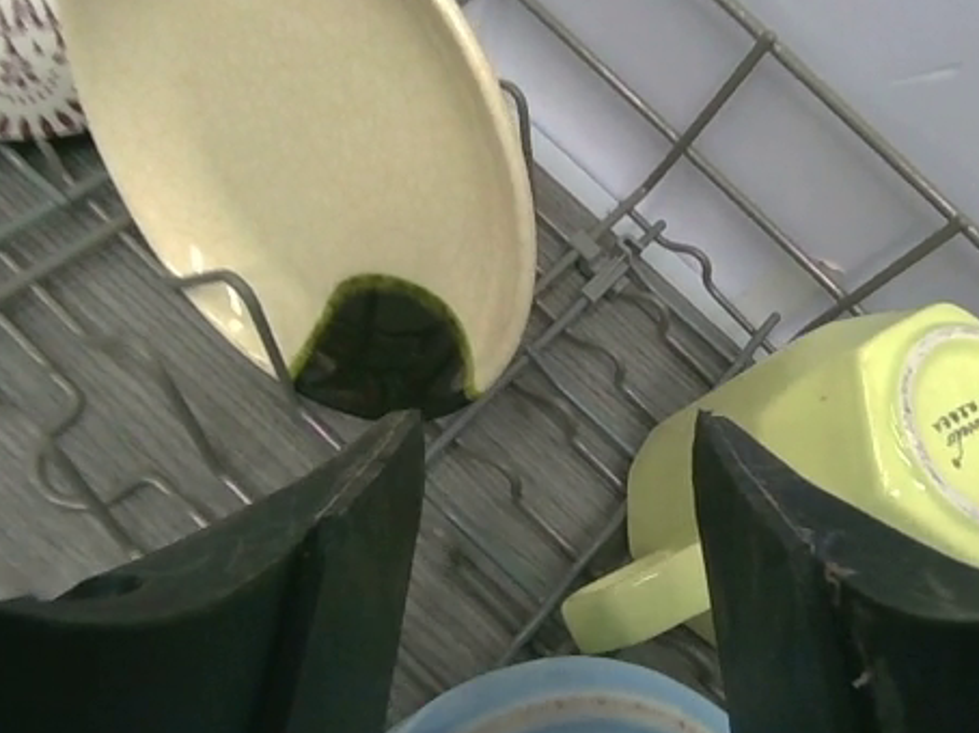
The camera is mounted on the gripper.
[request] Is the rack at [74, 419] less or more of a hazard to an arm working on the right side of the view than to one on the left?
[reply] less
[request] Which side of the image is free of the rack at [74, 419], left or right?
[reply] right
